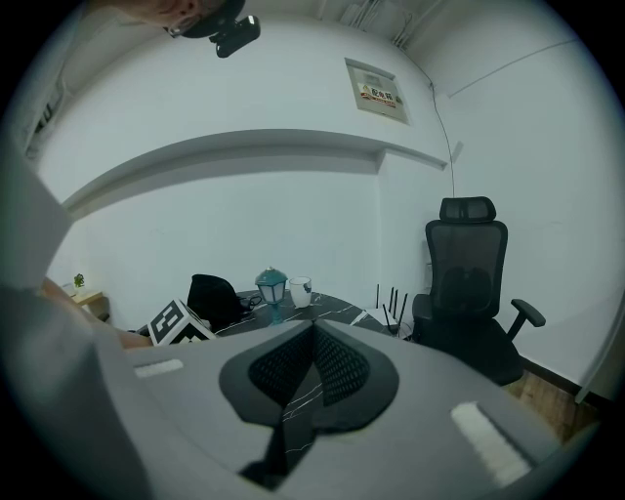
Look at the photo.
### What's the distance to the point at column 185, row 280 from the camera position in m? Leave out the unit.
0.659

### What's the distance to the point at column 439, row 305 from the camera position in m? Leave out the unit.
0.636

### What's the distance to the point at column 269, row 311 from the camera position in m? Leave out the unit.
0.468

